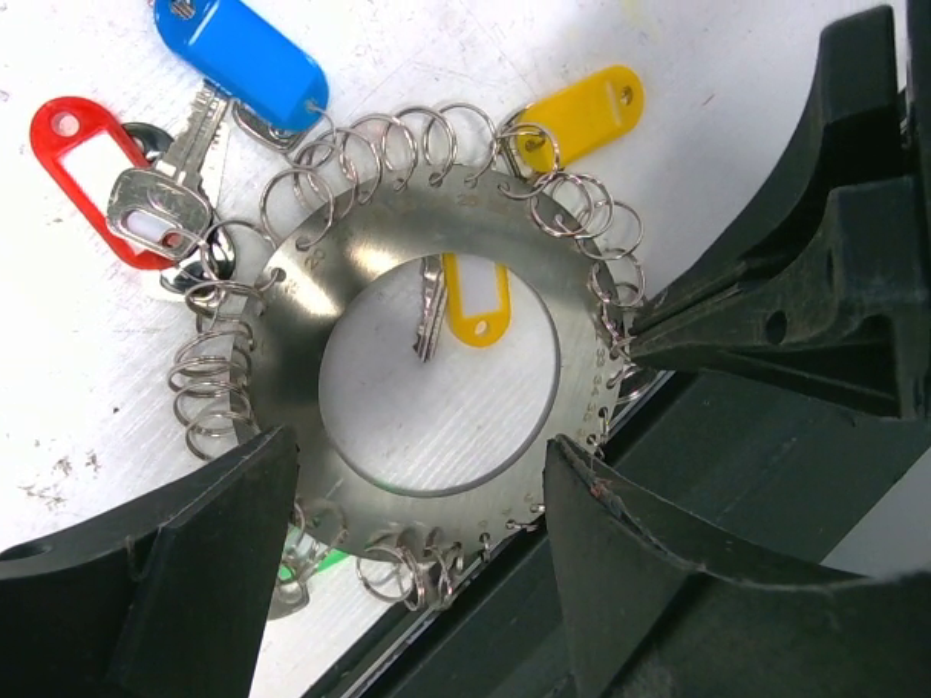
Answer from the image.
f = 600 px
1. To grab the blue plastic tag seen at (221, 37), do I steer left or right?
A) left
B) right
A
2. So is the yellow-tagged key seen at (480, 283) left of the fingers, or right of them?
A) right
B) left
A
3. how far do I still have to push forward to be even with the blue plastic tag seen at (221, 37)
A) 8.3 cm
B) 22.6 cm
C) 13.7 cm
A
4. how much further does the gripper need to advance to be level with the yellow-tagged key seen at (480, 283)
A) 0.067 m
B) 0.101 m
A
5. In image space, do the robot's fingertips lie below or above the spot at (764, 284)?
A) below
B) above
A
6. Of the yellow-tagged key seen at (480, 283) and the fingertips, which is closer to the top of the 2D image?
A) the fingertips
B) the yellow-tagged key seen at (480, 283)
B
